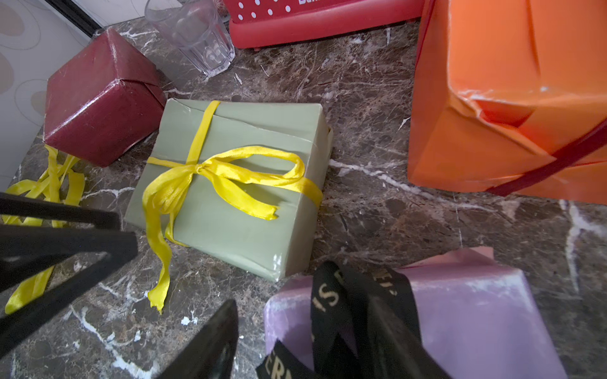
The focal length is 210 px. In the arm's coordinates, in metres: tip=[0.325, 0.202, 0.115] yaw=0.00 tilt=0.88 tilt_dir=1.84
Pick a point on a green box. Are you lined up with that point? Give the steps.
Green box: at (268, 248)
Going straight down, the gripper lands at: (306, 307)
Gap right in the image: about -0.038 m
Gap up in the image: about 0.031 m
Image right, in the arm's axes = (cos(yaw), sin(yaw)) = (cos(0.00), sin(0.00)) = (1.000, 0.000)
Image up, in the arm's axes = (-sin(yaw), cos(yaw)) = (0.000, 1.000)
Move = gap right * image right + gap up * image up = -0.038 * (1.000, 0.000) + 0.031 * (0.000, 1.000) = (-0.038, 0.031) m
Target = tip + move = (0.325, 0.202) + (-0.038, 0.031) = (0.287, 0.233) m
Length of the move = sqrt((-0.038)^2 + 0.031^2) = 0.049 m
Lined up (within 0.02 m)? 0.049 >= 0.02, so no
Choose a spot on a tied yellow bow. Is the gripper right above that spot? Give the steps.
Tied yellow bow: at (165, 192)
Going straight down, the gripper lands at: (306, 307)
Gap right in the image: about -0.125 m
Gap up in the image: about 0.072 m
Image right, in the arm's axes = (cos(yaw), sin(yaw)) = (cos(0.00), sin(0.00)) = (1.000, 0.000)
Image up, in the arm's axes = (-sin(yaw), cos(yaw)) = (0.000, 1.000)
Move = gap right * image right + gap up * image up = -0.125 * (1.000, 0.000) + 0.072 * (0.000, 1.000) = (-0.125, 0.072) m
Target = tip + move = (0.325, 0.202) + (-0.125, 0.072) = (0.200, 0.274) m
Length of the move = sqrt((-0.125)^2 + 0.072^2) = 0.144 m
Lined up (within 0.02 m)? 0.144 >= 0.02, so no
